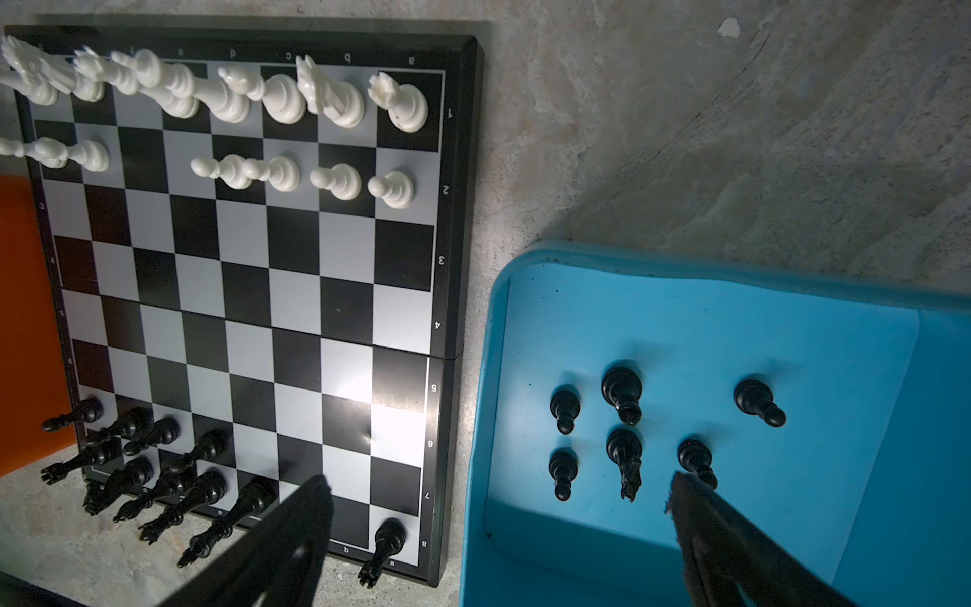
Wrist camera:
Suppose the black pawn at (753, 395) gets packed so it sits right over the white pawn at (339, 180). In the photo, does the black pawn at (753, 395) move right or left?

Left

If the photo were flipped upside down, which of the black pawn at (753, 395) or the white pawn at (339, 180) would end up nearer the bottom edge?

The white pawn

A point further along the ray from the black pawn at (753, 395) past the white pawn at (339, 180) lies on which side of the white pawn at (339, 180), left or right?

Left

